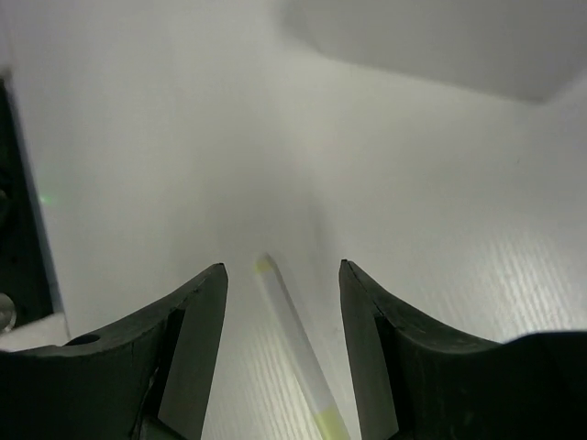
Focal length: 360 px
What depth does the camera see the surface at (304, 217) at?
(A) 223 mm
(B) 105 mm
(A) 223 mm

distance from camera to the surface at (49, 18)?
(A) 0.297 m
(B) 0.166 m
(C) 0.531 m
(A) 0.297 m

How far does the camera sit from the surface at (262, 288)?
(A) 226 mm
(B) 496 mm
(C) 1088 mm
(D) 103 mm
(A) 226 mm

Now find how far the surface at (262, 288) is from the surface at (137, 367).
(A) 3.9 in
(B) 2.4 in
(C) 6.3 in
(C) 6.3 in

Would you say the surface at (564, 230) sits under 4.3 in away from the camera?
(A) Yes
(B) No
(B) No

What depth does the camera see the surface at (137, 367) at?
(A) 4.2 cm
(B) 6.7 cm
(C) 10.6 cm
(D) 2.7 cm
(B) 6.7 cm

